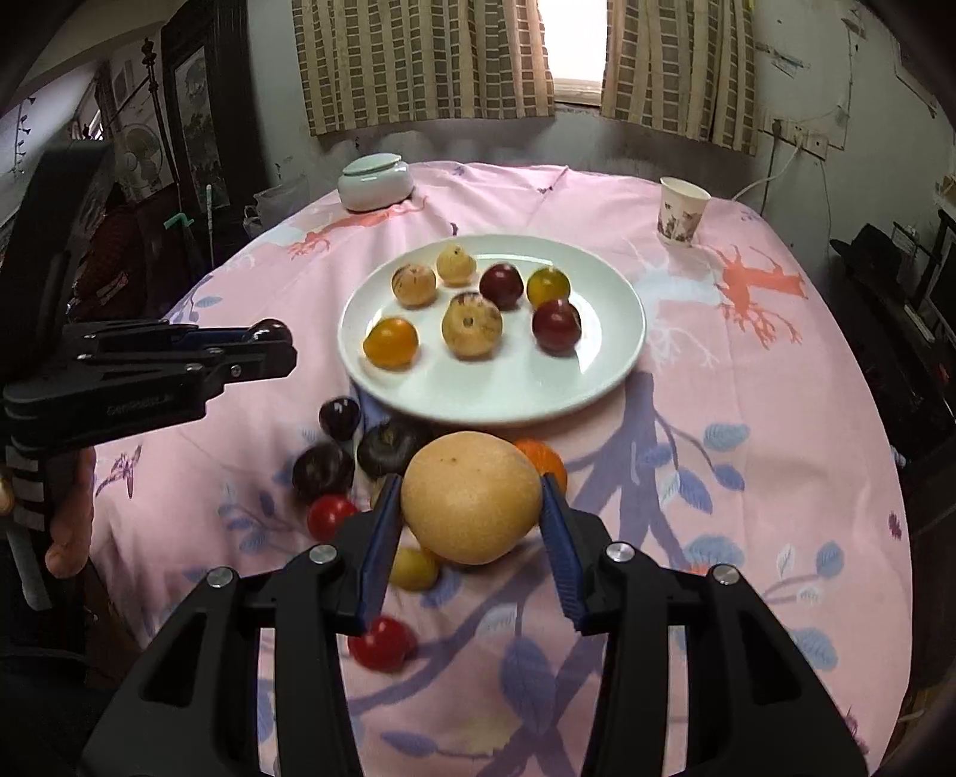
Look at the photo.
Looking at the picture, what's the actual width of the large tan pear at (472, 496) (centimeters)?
4.3cm

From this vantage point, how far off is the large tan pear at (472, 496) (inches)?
3.9in

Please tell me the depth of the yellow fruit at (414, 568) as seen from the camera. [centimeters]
16.9cm

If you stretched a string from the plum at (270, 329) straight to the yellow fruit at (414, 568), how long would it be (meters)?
0.143m

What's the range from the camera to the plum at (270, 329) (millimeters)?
168mm

